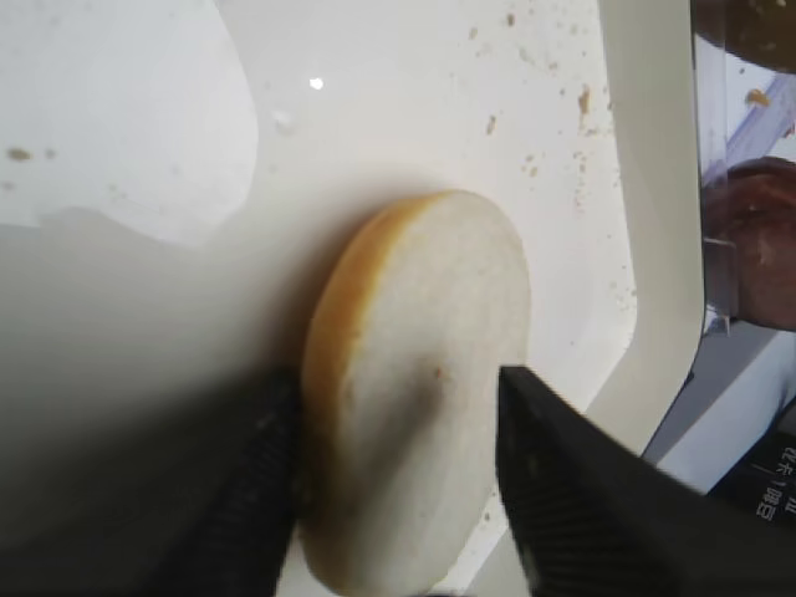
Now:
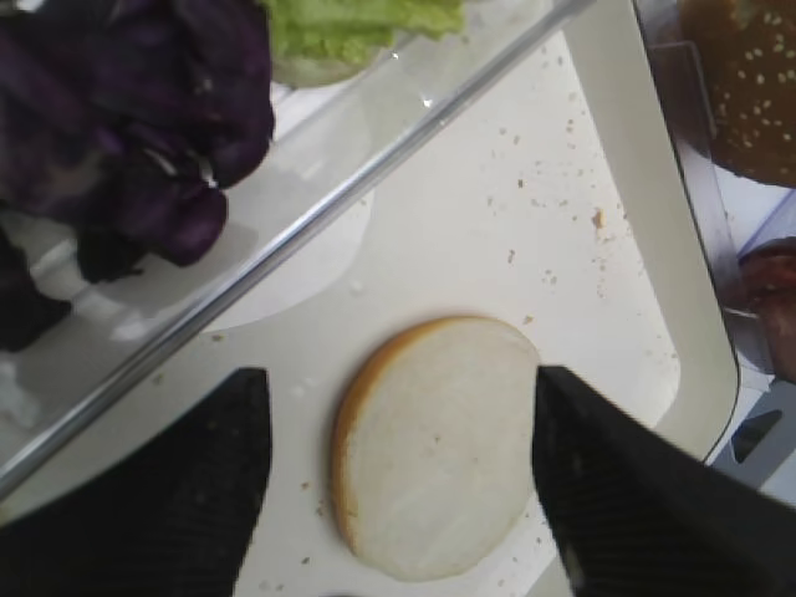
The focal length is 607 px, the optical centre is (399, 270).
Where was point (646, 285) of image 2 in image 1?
[619, 201]
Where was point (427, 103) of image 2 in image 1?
out of view
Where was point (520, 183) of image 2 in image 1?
[510, 19]
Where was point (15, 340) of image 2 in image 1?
out of view
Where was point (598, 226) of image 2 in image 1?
[584, 111]
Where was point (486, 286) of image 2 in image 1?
[459, 161]
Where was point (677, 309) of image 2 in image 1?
[648, 232]
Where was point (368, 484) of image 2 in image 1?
hidden
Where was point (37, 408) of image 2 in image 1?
out of view
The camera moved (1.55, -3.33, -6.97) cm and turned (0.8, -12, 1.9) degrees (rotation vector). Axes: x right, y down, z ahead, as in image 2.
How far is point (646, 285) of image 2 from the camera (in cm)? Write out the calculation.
Same point in image 1: (619, 201)
Lens distortion: small
With the camera's turn undone = (619, 201) rotated by (-0.8, 12, -1.9) degrees = (774, 192)
Shift in x = 774 - 646 = 128 px
Pixels from centre = 774 - 399 = 375 px
Depth = (focal length · move right - pixels from centre · move ahead) / shift = (607 · 1.55 - 375 · (-6.97)) / 128 = (940.85 - (-2613.75)) / 128 = 3554.6 / 128 = 27.8 cm
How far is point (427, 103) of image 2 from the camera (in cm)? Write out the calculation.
Same point in image 1: out of view, so can't triangulate
Depth ≈ 19.2 cm
